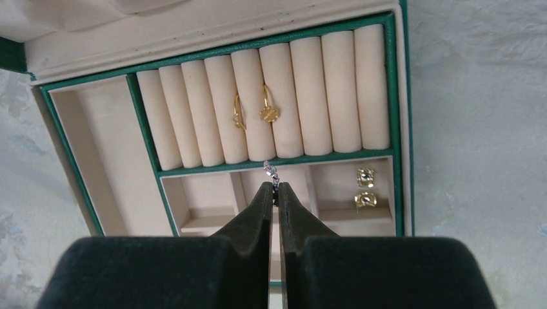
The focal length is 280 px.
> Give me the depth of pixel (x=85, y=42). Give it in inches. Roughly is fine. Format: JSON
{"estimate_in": 6}
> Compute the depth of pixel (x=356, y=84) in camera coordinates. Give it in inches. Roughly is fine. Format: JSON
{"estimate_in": 6}
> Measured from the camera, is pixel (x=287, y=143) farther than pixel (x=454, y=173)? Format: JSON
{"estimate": false}
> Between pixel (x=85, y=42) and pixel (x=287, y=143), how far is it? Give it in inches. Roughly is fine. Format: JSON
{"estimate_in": 5}
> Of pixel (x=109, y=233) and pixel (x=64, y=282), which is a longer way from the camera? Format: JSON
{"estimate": "pixel (x=109, y=233)"}
